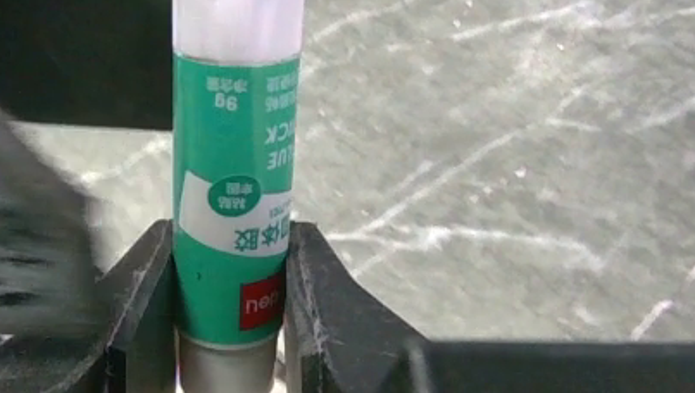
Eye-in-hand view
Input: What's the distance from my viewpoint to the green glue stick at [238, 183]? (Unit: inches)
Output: The depth is 4.4 inches.
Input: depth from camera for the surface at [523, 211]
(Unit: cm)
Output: 43.8 centimeters from the camera.
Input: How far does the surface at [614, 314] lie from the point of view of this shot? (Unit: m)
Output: Its depth is about 0.405 meters.
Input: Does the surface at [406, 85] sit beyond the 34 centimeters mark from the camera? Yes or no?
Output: yes
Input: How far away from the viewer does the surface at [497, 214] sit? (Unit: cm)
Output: 44.2 centimeters or so.
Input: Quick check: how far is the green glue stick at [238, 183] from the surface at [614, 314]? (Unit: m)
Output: 0.336 meters or so.
